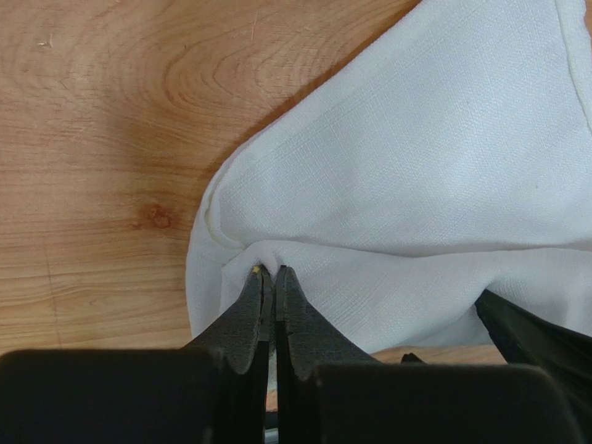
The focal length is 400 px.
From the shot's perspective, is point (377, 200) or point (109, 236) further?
point (377, 200)

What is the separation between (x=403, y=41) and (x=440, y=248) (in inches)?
3.67

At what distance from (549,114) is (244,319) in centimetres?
16.3

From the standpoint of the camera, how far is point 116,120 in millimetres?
127

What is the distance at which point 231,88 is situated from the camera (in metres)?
0.134

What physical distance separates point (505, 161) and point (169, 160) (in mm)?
143

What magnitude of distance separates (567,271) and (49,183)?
0.742 feet

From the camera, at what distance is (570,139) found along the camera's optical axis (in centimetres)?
18.6

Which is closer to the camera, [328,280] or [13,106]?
[13,106]

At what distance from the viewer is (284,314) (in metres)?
0.097

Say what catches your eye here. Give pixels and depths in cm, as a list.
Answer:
- napkin (451, 167): 17.3 cm
- wooden tabletop (15, 139): 12.0 cm

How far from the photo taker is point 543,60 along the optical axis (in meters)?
0.166

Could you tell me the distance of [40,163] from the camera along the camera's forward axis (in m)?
0.125

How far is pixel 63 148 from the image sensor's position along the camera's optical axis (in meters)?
0.125

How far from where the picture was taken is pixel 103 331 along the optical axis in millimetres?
158

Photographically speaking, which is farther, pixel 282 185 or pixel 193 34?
pixel 282 185

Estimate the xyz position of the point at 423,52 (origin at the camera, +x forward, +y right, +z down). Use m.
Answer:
(0.149, 0.046, -0.062)

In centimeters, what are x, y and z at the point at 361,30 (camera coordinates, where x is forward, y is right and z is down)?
(13.9, 2.2, -6.6)
